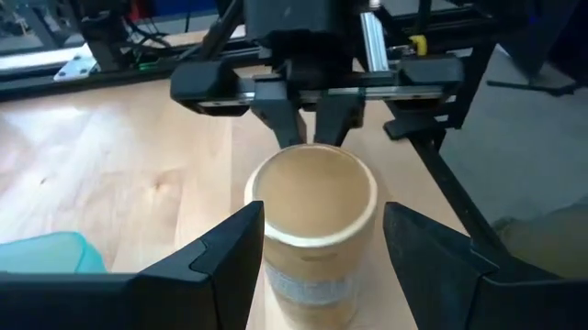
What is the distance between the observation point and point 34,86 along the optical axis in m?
0.430

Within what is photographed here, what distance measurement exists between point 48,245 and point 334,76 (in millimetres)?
201

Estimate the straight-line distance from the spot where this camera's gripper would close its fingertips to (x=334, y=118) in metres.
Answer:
0.091

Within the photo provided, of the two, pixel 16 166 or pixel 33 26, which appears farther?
pixel 33 26

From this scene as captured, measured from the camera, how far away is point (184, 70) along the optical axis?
20.0 cm

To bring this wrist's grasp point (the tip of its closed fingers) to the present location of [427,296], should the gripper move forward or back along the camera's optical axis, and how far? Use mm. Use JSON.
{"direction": "back", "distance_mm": 32}

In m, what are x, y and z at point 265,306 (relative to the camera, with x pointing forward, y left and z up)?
(0.202, 0.021, -0.095)

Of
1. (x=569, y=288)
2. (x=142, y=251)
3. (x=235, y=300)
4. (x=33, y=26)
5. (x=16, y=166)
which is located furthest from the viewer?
(x=33, y=26)

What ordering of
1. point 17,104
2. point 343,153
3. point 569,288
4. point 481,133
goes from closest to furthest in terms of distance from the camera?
point 569,288, point 343,153, point 17,104, point 481,133

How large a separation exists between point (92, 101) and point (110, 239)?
0.271m

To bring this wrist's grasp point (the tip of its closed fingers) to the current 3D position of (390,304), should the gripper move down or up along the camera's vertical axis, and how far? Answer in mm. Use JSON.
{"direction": "down", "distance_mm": 71}

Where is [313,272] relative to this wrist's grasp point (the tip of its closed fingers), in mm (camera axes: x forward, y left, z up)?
(18, 3, -26)

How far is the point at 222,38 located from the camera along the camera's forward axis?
425mm

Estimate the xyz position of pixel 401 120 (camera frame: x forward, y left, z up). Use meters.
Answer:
(0.322, -0.113, 0.051)

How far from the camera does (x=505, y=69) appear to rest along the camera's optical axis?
1824 millimetres

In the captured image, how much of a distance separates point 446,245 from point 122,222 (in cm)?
27.4

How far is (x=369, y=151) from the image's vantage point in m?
0.302

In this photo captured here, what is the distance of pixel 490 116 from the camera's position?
1.519 metres

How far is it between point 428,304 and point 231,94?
18.0 cm

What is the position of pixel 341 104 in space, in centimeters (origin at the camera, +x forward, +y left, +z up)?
(18.2, -2.7, 3.8)

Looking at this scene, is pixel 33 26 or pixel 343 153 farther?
pixel 33 26

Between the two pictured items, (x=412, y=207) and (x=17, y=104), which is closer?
(x=412, y=207)

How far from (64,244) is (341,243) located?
164 millimetres

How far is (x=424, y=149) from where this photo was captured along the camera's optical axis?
0.969ft

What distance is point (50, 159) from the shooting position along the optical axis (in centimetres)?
33.8

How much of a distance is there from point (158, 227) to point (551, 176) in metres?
1.518

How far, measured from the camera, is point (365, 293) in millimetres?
202
